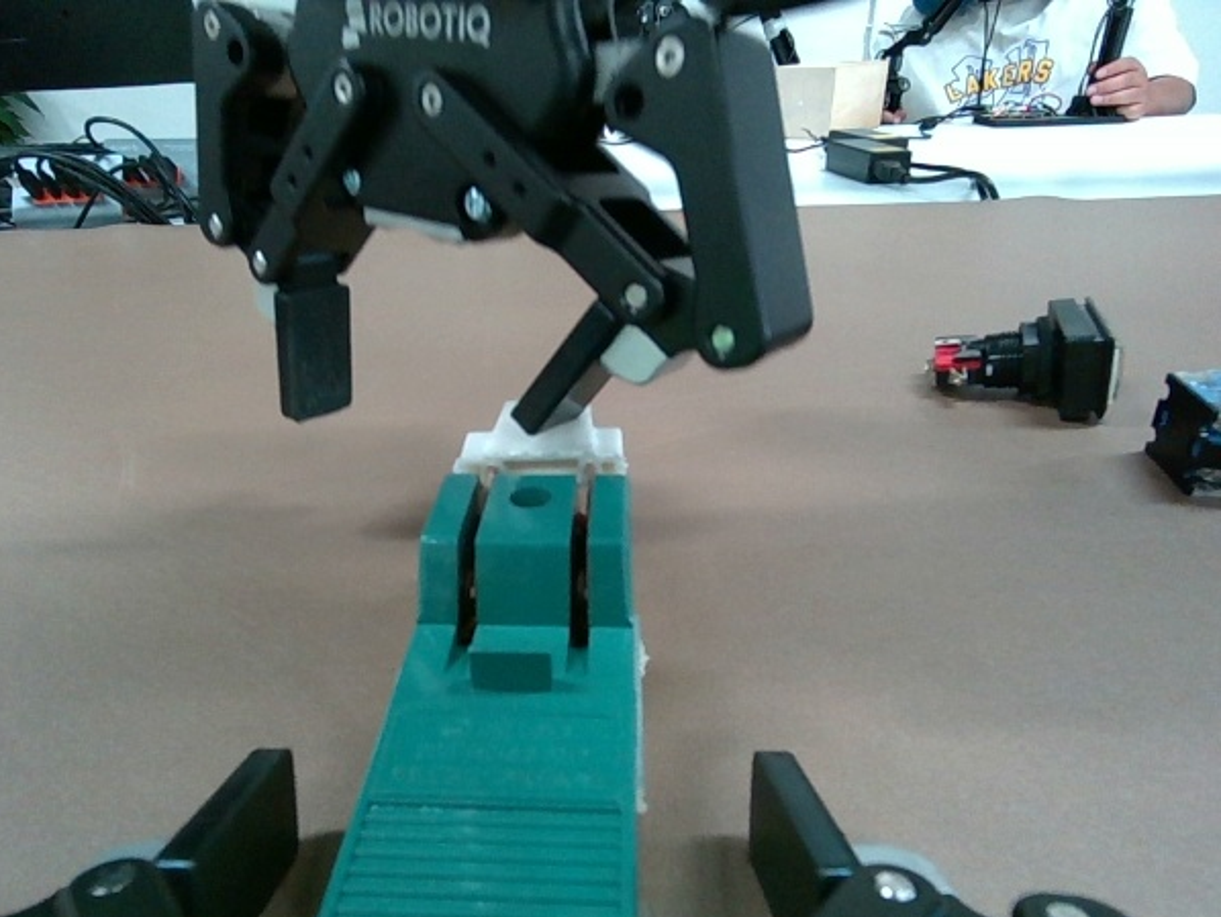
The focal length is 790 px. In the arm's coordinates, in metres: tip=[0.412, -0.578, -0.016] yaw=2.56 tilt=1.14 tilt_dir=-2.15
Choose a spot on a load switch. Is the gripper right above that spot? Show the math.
Load switch: pixel (507, 777)
Where the gripper would land: (524, 798)
Error right in the picture ~ 0.000 m
Error up in the picture ~ -0.026 m (measured parallel to the ground, though from here the point appears above the landing spot)
Picture right, in the arm's axes = (cos(yaw), sin(yaw)) = (cos(2.56), sin(2.56)) = (-0.836, 0.549)
Picture up, in the arm's axes = (-sin(yaw), cos(yaw)) = (-0.549, -0.836)
Move = error right * picture right + error up * picture up = 0.000 * (-0.836, 0.549) + (-0.026) * (-0.549, -0.836) = (0.014, 0.022) m
Goal = tip + move = (0.412, -0.578) + (0.014, 0.022) = (0.426, -0.556) m
Distance to move = sqrt(0.014**2 + 0.022**2) = 0.026 m
Lined up (within 0.02 m)? 0.026 >= 0.02, so no
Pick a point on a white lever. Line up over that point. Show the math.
White lever: pixel (548, 433)
Where the gripper would land: (524, 798)
Error right in the picture ~ 0.005 m
Error up in the picture ~ 0.070 m
Picture right, in the arm's axes = (cos(yaw), sin(yaw)) = (cos(2.56), sin(2.56)) = (-0.836, 0.549)
Picture up, in the arm's axes = (-sin(yaw), cos(yaw)) = (-0.549, -0.836)
Move = error right * picture right + error up * picture up = 0.005 * (-0.836, 0.549) + 0.070 * (-0.549, -0.836) = (-0.043, -0.056) m
Goal = tip + move = (0.412, -0.578) + (-0.043, -0.056) = (0.369, -0.634) m
Distance to move = sqrt((-0.043)**2 + (-0.056)**2) = 0.071 m
Already lined up (within 0.02 m)? 0.071 >= 0.02, so no
